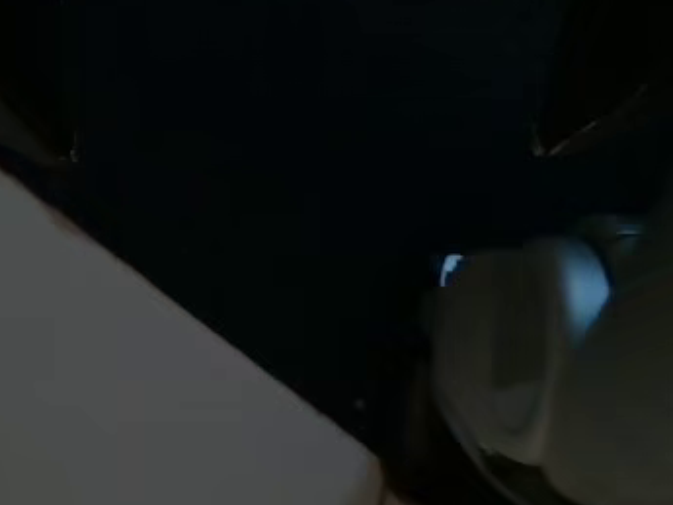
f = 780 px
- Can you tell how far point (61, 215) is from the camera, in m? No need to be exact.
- 0.62 m from the camera.
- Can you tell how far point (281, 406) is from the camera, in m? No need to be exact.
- 0.59 m from the camera.
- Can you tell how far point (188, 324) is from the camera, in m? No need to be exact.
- 0.61 m from the camera.
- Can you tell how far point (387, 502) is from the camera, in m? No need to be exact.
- 0.59 m from the camera.
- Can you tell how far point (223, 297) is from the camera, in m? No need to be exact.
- 0.62 m from the camera.
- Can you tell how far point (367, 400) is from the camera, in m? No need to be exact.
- 0.60 m from the camera.
